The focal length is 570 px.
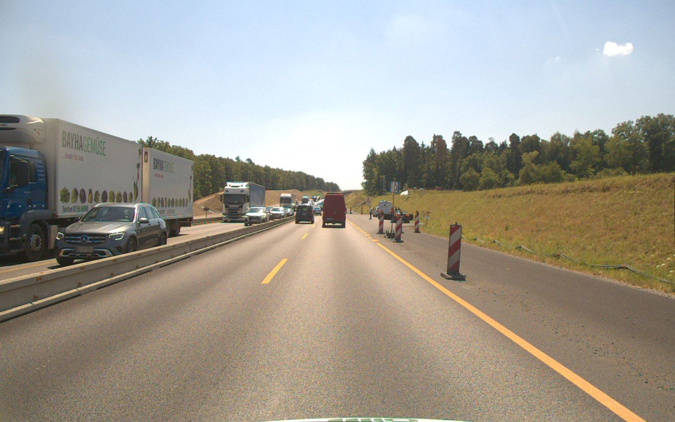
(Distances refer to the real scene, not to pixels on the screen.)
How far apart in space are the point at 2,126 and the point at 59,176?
79.8 inches

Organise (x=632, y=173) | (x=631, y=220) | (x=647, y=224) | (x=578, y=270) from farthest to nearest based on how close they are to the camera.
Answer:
(x=632, y=173) > (x=631, y=220) > (x=647, y=224) > (x=578, y=270)

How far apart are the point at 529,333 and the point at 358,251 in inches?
550

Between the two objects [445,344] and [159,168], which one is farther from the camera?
[159,168]

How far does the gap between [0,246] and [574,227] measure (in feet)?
73.5

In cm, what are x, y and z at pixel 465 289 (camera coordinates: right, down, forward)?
(245, 156, 1132)

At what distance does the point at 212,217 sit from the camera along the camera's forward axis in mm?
55887

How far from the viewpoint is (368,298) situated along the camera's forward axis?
10.0 metres

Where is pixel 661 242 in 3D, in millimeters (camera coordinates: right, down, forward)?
(10349, 1067, 18463)

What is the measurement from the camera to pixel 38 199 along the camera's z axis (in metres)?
16.1

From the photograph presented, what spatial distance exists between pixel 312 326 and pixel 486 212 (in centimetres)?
3737

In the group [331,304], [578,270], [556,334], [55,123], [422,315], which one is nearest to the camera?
[556,334]

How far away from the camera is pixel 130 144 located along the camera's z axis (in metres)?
22.9

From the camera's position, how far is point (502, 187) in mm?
53334

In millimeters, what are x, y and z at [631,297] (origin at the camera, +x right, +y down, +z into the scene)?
(5393, 1609, 10621)

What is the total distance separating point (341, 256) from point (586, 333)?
11.7 meters

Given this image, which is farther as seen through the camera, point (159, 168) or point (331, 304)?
point (159, 168)

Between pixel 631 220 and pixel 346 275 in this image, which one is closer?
pixel 346 275

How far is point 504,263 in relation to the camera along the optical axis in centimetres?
1726

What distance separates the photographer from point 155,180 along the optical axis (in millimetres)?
26025

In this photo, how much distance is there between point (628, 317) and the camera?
8562 millimetres

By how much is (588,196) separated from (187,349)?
1065 inches

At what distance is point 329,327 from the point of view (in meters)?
7.55
